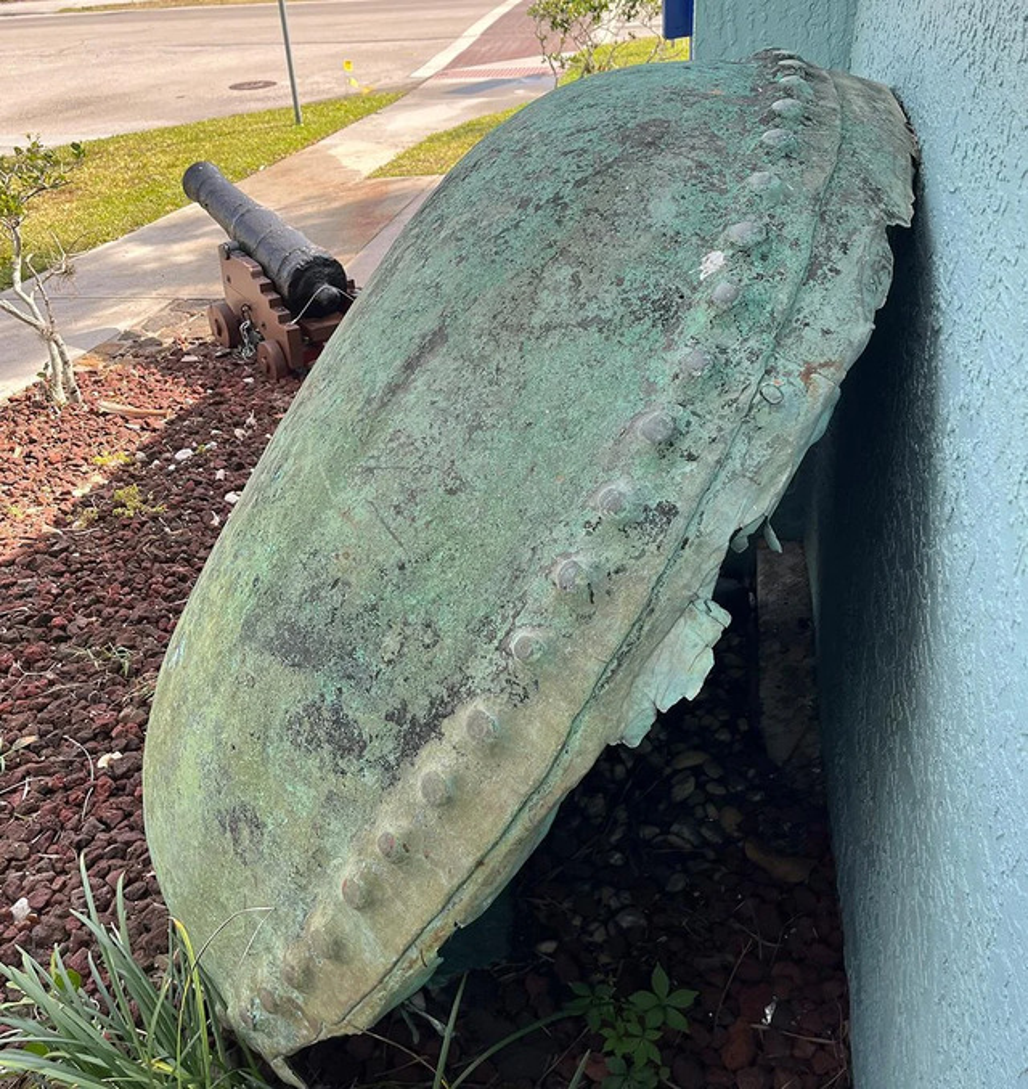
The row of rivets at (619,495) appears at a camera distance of 111.6 in.
